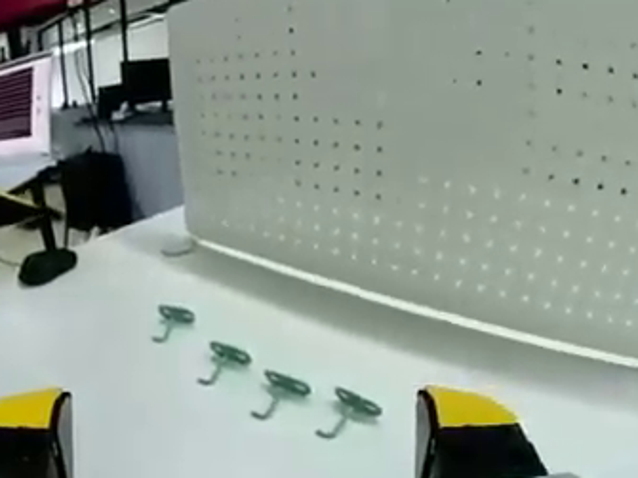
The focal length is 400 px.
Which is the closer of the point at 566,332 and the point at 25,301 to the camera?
the point at 566,332

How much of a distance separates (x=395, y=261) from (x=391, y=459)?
0.229m

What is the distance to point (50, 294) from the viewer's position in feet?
1.474

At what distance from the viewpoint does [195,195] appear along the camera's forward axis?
0.582 m

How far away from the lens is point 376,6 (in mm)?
350

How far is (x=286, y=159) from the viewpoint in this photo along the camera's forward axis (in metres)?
0.475

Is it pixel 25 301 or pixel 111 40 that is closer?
pixel 25 301

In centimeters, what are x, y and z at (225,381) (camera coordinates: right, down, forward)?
(-8.0, 13.1, 34.4)

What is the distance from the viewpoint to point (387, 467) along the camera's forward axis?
26.2 cm

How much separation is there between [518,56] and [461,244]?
7.62 inches

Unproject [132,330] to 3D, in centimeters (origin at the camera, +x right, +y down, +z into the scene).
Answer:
(-20.1, 10.5, 40.2)

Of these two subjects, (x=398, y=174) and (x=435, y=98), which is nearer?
(x=435, y=98)

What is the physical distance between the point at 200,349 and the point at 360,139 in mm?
272

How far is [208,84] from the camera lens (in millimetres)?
493

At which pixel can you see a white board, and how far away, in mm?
(465, 157), 366 mm

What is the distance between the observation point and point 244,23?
16.89 inches

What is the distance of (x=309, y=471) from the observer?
0.852ft

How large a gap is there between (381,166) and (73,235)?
281.4cm
